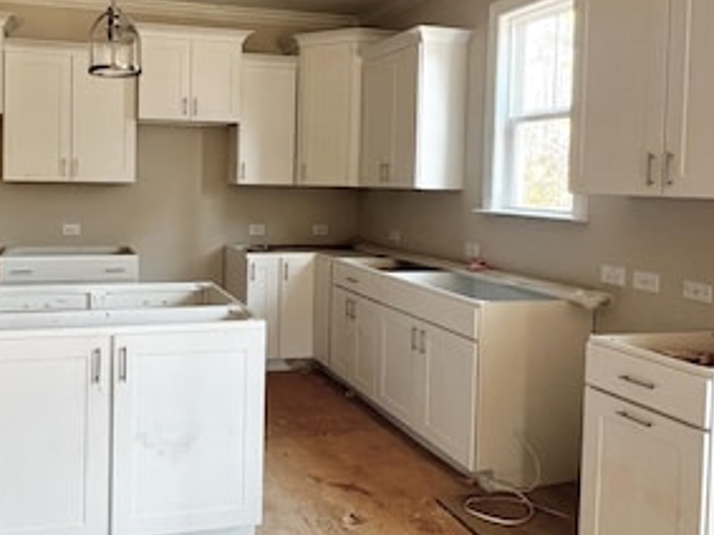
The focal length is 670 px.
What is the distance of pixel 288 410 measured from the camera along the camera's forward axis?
4.14 metres

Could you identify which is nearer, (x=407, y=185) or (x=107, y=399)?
(x=107, y=399)

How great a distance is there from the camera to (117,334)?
225 cm

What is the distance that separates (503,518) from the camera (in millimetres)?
3051

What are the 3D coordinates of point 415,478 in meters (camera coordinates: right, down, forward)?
(0.23, 0.98, 3.39)

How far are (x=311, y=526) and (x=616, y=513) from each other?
110cm

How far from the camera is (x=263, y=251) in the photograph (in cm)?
493

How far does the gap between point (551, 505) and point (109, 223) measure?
10.9 feet

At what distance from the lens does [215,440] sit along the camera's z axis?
2455 mm

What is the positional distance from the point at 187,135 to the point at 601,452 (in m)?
3.54

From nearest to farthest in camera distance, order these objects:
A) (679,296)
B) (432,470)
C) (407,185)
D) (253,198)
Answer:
1. (679,296)
2. (432,470)
3. (407,185)
4. (253,198)

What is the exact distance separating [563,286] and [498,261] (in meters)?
0.54

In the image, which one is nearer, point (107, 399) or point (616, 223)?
point (107, 399)

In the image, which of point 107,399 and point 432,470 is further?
point 432,470

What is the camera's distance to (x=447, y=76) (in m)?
4.12

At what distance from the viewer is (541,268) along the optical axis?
368 centimetres

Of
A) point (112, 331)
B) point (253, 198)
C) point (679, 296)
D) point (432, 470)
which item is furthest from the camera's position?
point (253, 198)

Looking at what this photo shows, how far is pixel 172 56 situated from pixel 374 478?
2969 mm

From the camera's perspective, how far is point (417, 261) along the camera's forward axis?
4500 millimetres

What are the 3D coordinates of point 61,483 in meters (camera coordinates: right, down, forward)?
(-1.02, 0.75, 2.24)

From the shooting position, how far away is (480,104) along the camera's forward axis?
4.03 m

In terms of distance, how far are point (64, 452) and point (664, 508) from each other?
75.2 inches

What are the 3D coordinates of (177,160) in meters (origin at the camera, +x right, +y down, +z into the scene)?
(-1.38, -0.81, 4.90)
